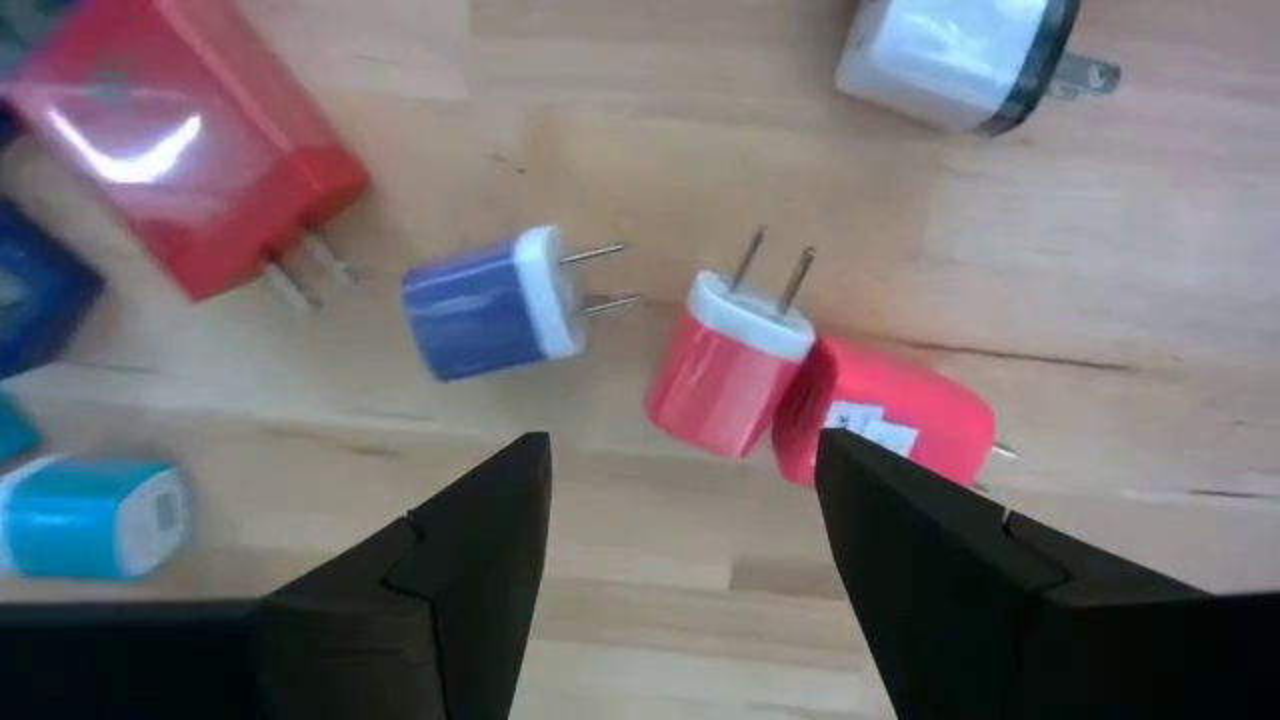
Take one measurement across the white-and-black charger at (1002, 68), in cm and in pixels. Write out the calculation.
Physical span ≈ 5.6 cm
Endpoints: (839, 68), (1119, 68)
Apparent span = 1119 − 839 = 280 px
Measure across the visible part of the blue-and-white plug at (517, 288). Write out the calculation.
Physical span ≈ 2.8 cm
Endpoints: (506, 242), (536, 362)
Apparent span = √((536 − 506)² + (362 − 242)²) = 124 px
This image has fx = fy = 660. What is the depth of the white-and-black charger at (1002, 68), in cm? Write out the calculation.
Depth = focal length × physical span ÷ apparent span = 660 × 5.6 ÷ 280 = 13.2 cm
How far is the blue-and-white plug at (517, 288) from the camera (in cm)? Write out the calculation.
Depth = focal length × physical span ÷ apparent span = 660 × 2.8 ÷ 124 = 14.9 cm
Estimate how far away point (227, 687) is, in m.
0.036
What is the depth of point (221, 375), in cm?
18.4
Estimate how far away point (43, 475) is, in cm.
17.5
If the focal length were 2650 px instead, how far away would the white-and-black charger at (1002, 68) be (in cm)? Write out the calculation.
Depth = focal length × physical span ÷ apparent span = 2650 × 5.6 ÷ 280 = 53.0 cm
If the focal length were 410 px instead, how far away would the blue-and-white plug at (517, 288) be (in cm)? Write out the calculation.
Depth = focal length × physical span ÷ apparent span = 410 × 2.8 ÷ 124 = 9.3 cm
